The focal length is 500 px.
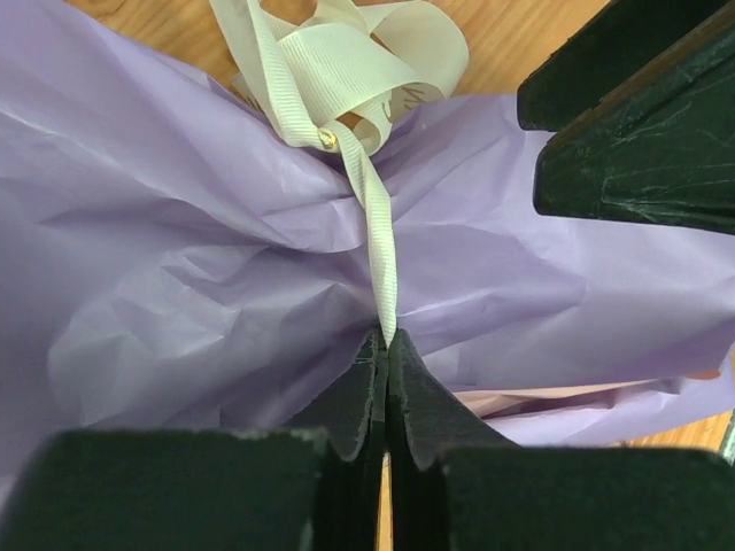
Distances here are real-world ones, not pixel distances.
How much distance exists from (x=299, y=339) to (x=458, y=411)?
6.8 cm

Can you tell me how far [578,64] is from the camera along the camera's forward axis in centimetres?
12.1

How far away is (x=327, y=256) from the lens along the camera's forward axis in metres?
0.142

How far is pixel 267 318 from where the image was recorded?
139mm

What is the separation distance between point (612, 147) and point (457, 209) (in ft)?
0.278

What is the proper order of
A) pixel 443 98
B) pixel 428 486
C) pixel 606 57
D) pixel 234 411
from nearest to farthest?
pixel 428 486
pixel 606 57
pixel 234 411
pixel 443 98

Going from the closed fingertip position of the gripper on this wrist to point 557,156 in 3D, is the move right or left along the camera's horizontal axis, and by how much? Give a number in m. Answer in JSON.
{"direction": "right", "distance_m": 0.028}

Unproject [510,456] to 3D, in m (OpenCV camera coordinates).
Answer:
(0.009, 0.012, 0.032)

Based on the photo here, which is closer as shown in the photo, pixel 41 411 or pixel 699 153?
pixel 699 153

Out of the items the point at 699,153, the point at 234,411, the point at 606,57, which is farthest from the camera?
the point at 234,411

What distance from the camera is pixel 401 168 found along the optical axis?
0.159 metres

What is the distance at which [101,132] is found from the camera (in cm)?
12.5

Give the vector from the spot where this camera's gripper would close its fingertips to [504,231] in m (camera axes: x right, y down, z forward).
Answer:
(0.042, -0.034, 0.021)

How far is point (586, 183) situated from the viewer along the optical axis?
0.087 metres

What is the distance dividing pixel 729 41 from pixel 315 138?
0.090 m

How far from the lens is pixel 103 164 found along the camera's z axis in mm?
123

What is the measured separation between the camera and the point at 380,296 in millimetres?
131

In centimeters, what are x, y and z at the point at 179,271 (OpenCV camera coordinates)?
(-5.0, -0.1, 13.4)

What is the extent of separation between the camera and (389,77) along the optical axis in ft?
0.483

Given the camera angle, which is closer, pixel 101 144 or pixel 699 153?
pixel 699 153

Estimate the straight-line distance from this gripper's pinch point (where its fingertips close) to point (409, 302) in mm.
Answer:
14

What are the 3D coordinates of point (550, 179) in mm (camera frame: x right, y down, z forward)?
(33, -17, 88)

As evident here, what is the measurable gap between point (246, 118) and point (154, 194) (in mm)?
30

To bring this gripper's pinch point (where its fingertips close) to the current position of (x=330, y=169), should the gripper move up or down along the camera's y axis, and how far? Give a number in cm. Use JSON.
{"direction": "up", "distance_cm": 4.8}

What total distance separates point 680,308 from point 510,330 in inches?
2.68

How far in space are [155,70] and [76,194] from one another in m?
0.037

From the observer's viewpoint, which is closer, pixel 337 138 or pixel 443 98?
pixel 337 138
